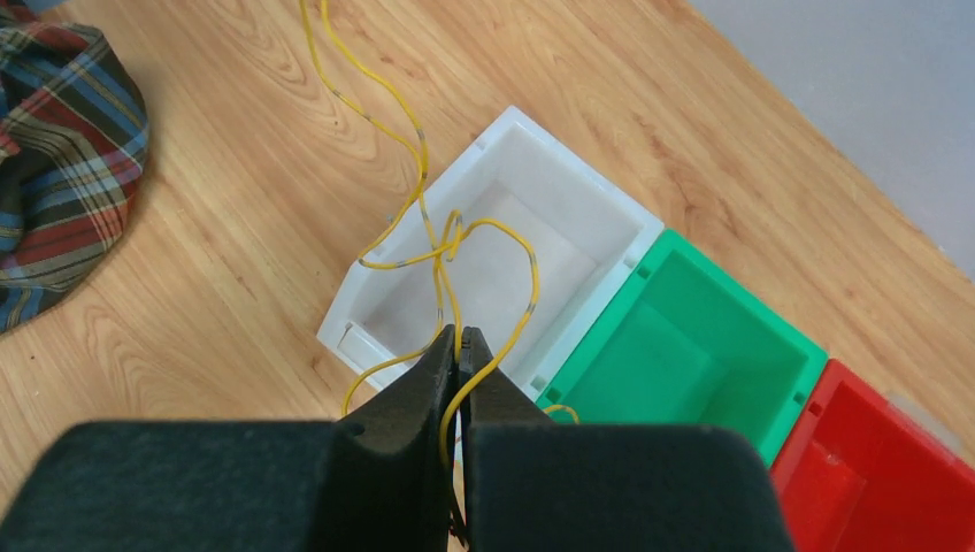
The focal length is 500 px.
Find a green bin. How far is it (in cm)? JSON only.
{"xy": [689, 357], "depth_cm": 35.5}
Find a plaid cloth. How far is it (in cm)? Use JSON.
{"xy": [73, 108], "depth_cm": 30.7}
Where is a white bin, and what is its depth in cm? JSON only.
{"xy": [519, 181], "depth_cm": 34.8}
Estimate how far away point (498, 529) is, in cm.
3.0
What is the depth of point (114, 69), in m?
0.318
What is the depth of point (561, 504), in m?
0.031
